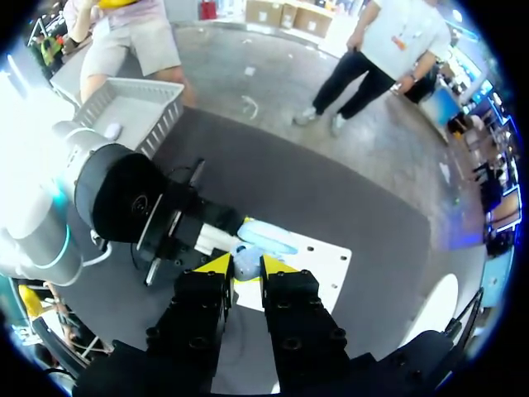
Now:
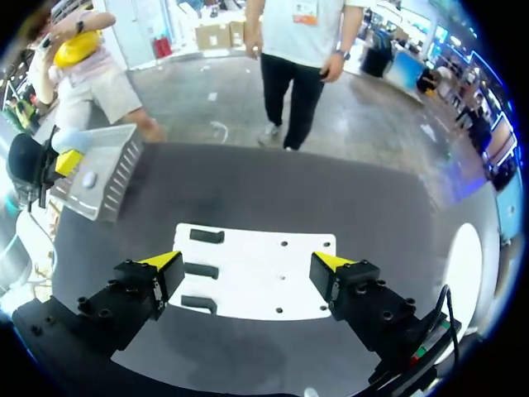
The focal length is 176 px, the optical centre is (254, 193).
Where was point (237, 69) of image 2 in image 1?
[279, 51]
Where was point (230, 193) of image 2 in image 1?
[270, 186]
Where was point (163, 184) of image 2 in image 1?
[200, 158]
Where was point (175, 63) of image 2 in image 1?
[217, 28]
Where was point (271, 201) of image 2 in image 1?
[307, 204]
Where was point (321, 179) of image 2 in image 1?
[353, 196]
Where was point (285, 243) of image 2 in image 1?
[311, 249]
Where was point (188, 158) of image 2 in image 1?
[233, 137]
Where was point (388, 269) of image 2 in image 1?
[382, 291]
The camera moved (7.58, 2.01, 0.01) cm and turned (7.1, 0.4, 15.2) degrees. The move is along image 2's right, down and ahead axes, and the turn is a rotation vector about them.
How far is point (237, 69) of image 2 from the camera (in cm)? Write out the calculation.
Match in image 1: (279, 51)
Lens distortion: too large to triangulate
Estimated depth ≈ 175.5 cm
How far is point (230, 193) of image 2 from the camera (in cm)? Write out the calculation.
Match in image 1: (270, 186)
Lens distortion: small
Corrected for the turn = (270, 186) rotated by (-7.1, -0.4, -15.2) degrees = (269, 204)
Parallax in x = 269 − 230 = 39 px
Pixels from centre = 269 − 254 = 15 px
Depth = (focal length × move right − pixels from centre × move ahead) / parallax = (176 × 7.58 − 15 × 0.01) / 39 = (1334.08 − 0.15) / 39 = 1333.93 / 39 = 34.2 cm
